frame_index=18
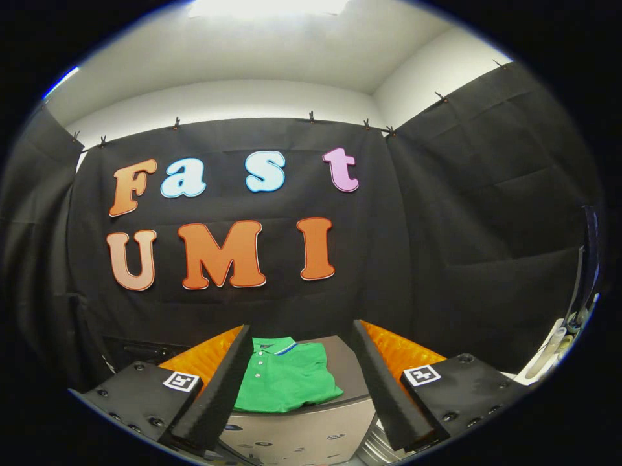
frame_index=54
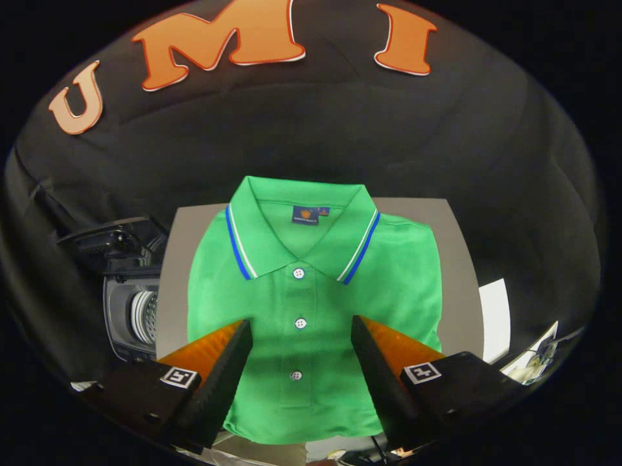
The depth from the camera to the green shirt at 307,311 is 7 inches.
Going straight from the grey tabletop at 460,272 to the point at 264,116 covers 21 inches.
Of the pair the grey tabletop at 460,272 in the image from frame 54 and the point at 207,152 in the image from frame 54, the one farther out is the point at 207,152 in the image from frame 54.
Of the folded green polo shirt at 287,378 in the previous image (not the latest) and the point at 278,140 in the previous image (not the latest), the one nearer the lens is the folded green polo shirt at 287,378 in the previous image (not the latest).
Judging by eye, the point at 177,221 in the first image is 33 inches from the camera.
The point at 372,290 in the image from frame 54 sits 7 inches from the camera.
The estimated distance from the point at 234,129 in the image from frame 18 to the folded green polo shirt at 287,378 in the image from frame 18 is 51 inches.
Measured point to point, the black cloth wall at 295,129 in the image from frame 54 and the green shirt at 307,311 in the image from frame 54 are 20 inches apart.
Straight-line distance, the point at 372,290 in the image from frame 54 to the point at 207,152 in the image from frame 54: 24 inches.
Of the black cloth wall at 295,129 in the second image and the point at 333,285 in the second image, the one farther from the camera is the black cloth wall at 295,129 in the second image.
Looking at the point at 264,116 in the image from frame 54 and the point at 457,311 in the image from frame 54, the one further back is the point at 264,116 in the image from frame 54.
